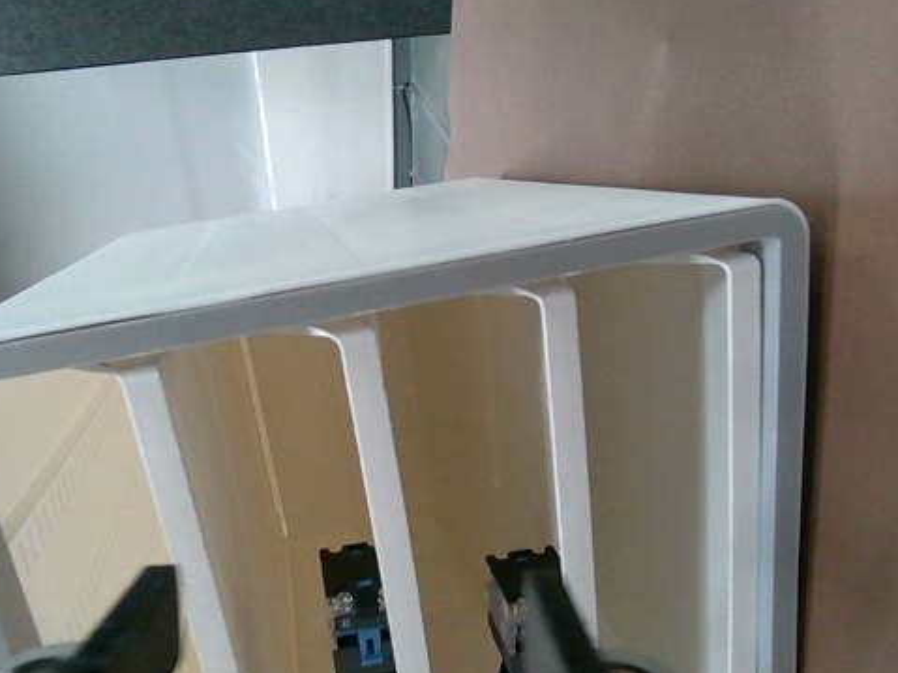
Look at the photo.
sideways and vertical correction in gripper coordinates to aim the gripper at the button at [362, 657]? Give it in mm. left by 3; down by 66
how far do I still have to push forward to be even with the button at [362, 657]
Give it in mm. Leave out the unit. 107
